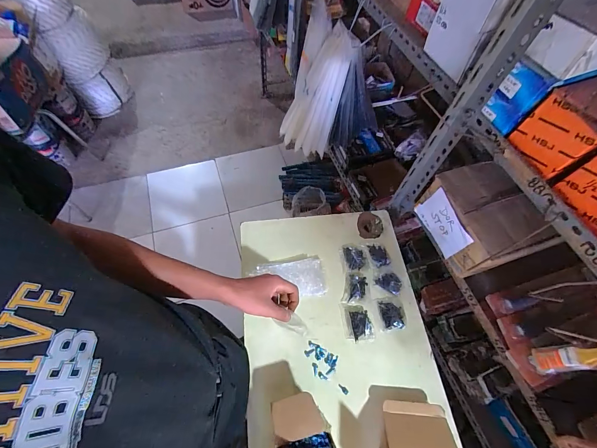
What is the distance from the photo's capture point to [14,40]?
1.278m

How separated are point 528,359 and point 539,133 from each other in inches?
16.42

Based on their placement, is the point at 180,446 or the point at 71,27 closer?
the point at 180,446

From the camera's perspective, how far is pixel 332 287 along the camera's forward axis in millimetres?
685

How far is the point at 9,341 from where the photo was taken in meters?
0.158

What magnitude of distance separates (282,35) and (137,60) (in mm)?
1347

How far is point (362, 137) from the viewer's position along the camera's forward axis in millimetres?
1095

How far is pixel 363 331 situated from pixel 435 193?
0.342 metres

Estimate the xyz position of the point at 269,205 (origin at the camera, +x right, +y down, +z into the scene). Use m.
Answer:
(-0.165, -0.104, 1.644)

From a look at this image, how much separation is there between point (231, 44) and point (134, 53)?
760 millimetres

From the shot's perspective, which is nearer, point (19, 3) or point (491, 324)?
point (491, 324)

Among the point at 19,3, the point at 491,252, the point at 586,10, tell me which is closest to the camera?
the point at 586,10

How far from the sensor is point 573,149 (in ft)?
1.341

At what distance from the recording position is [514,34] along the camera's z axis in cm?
41.6

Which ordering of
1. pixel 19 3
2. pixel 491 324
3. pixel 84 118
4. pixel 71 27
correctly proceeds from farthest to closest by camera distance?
pixel 84 118 → pixel 71 27 → pixel 19 3 → pixel 491 324

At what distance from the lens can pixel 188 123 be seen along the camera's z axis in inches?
76.62

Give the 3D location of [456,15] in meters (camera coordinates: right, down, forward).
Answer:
(0.281, -0.372, 0.520)

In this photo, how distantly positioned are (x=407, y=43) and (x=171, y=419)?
74.8 cm

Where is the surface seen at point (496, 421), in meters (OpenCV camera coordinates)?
(0.503, 0.500, 0.741)

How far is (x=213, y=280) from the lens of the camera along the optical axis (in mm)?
470

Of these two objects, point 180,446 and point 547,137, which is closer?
point 180,446

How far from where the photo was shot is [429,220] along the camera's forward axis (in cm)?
68.6

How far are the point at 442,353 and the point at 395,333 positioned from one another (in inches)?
12.04
